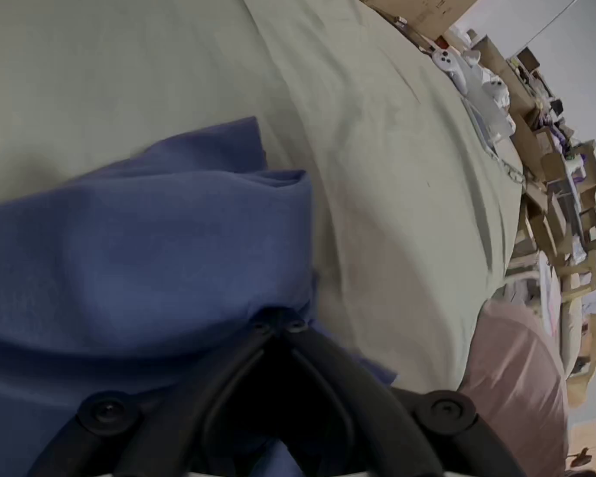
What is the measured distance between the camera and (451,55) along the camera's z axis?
42.9cm

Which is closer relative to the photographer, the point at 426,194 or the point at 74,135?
the point at 74,135

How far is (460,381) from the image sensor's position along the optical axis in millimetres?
182

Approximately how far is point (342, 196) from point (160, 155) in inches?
4.07

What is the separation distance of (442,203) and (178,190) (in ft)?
0.742

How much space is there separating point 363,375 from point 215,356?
0.159ft

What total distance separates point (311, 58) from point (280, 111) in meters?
0.086

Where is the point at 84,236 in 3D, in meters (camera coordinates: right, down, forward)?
(-0.086, 0.002, 0.075)

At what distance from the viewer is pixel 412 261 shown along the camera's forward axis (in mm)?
168

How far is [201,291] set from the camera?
0.325 ft

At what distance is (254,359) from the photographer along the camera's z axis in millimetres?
78

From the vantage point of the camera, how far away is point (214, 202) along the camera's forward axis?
4.07 inches

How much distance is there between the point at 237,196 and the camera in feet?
0.355

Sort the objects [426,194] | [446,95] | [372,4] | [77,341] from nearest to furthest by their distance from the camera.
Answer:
[77,341] → [426,194] → [446,95] → [372,4]

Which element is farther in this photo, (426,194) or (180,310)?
(426,194)

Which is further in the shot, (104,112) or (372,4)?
(372,4)

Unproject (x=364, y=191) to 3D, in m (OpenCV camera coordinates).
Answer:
(0.044, -0.030, 0.156)

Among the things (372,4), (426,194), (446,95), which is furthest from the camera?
(372,4)

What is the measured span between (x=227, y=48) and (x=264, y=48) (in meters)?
0.032

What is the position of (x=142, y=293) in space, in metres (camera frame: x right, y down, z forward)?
(-0.063, 0.025, 0.087)

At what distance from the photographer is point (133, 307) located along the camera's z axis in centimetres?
8.4

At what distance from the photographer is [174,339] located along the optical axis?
0.090 metres
